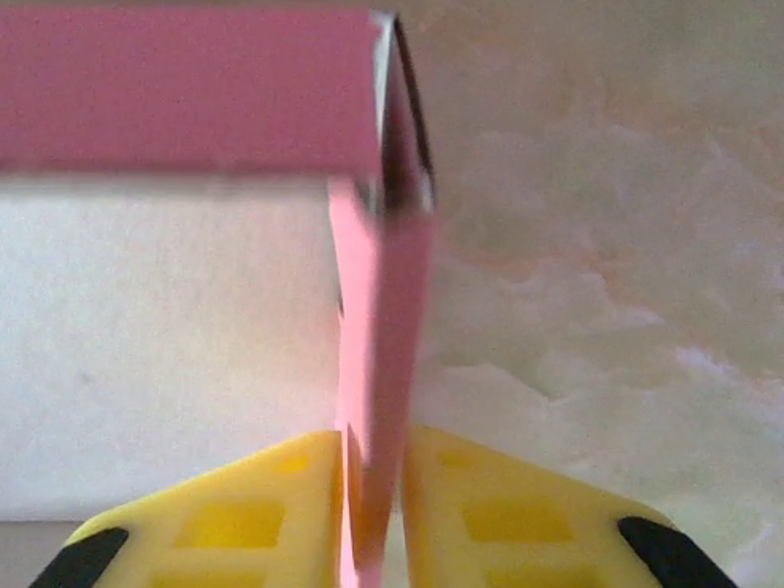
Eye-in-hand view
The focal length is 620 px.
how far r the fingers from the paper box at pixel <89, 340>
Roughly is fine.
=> That's about 0.07 metres.
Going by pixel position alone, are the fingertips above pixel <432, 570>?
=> Yes.
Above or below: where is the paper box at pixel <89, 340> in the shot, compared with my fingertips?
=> The paper box at pixel <89, 340> appears above the fingertips in the shot.
